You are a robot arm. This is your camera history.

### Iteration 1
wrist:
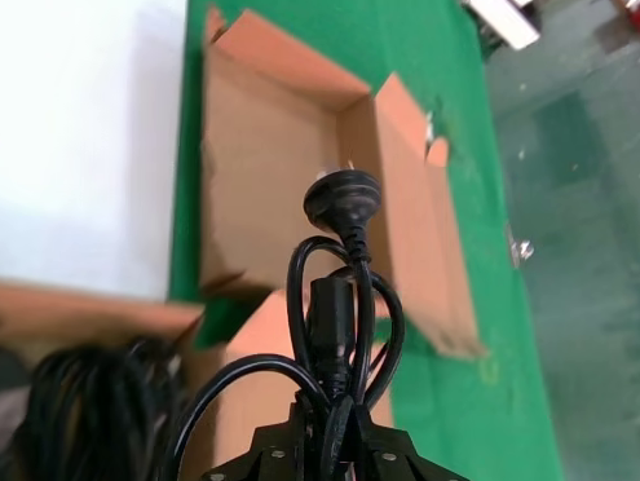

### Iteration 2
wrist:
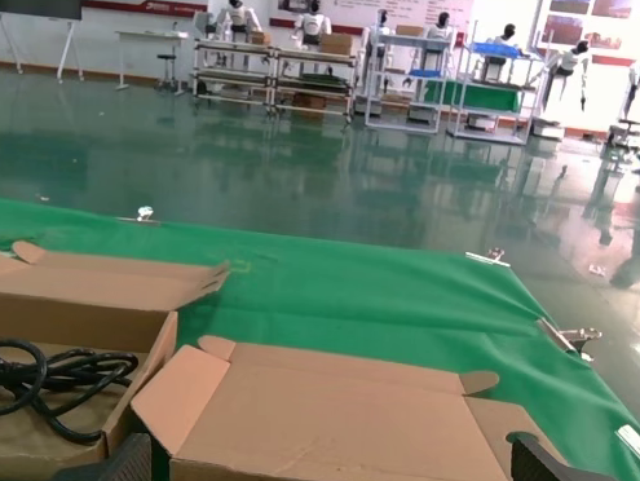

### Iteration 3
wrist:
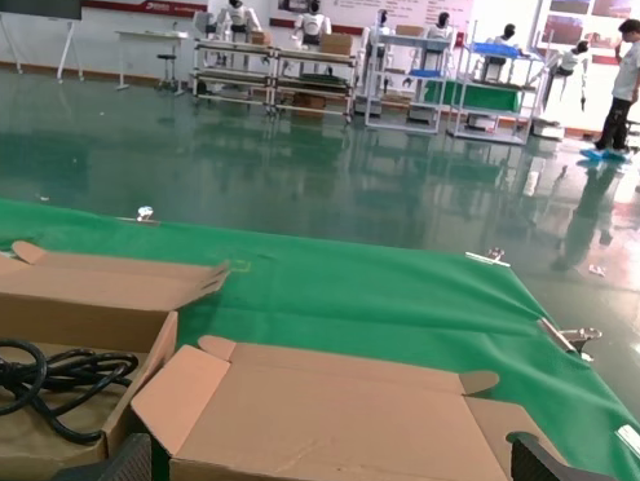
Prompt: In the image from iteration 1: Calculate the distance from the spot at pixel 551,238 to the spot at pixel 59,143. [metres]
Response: 3.385

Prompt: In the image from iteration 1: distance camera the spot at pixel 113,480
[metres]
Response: 0.263

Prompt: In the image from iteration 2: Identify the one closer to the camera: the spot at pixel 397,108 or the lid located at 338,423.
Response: lid located at 338,423

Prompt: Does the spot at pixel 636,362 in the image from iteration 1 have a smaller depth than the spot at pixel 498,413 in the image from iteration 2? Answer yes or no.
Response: no

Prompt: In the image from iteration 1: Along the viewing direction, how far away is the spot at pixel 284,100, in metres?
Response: 0.511

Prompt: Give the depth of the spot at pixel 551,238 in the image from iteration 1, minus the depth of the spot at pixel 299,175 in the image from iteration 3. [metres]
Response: -0.558

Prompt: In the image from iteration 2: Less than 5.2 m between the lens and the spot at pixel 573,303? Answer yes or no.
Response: yes

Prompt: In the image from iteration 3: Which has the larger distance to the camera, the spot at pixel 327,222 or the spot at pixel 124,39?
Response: spot at pixel 124,39

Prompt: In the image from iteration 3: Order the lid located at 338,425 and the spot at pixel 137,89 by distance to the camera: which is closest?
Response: lid located at 338,425

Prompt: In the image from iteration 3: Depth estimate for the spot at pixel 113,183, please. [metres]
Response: 3.294

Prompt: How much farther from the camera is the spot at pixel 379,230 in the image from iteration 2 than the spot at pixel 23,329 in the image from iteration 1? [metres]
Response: 2.783

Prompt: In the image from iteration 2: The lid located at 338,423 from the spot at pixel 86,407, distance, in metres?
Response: 0.210

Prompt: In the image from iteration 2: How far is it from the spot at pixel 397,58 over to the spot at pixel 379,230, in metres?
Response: 3.495

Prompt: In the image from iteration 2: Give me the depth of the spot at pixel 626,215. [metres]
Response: 3.979

